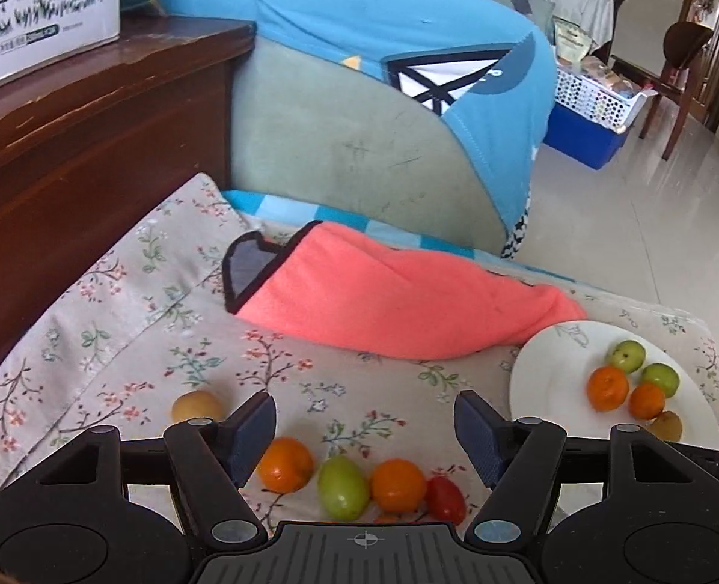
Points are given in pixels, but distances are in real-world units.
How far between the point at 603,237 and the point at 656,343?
0.921 m

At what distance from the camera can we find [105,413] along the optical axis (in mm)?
247

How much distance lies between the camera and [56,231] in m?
0.257

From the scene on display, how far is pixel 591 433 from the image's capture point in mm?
276

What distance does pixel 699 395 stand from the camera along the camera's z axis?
301 millimetres

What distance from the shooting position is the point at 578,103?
147.3 cm

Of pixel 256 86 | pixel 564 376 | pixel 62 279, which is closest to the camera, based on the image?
pixel 62 279

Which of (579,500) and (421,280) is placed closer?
(579,500)

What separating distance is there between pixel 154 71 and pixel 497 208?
1.075 feet

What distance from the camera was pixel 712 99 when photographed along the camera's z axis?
311.3 centimetres

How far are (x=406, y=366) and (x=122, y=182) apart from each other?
0.849 ft

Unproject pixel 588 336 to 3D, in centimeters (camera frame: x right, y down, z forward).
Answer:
(19.2, 3.7, 34.1)

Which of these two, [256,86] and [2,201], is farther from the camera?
[256,86]

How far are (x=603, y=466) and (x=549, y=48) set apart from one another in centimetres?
37.4

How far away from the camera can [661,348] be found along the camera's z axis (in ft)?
1.197

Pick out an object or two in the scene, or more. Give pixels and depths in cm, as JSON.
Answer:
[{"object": "oblong green fruit", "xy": [343, 486], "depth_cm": 21.6}, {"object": "tan round fruit", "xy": [197, 407], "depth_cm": 23.7}, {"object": "blue cushion", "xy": [367, 22], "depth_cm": 34.8}, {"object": "dark wooden cabinet", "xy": [36, 148], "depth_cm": 21.6}, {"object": "small red tomato", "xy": [446, 498], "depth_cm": 22.1}]

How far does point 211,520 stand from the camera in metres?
0.064

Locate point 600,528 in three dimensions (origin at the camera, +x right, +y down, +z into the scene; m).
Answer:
(0.036, 0.036, 0.054)
